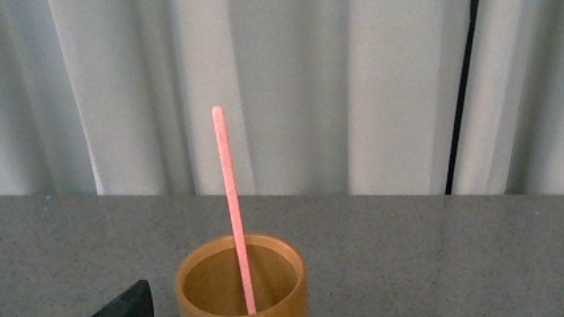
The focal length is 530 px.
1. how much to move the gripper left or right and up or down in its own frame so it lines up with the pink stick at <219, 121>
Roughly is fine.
Move 3 in to the left and 3 in down.
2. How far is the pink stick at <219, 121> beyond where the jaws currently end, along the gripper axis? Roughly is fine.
Around 10 in forward.
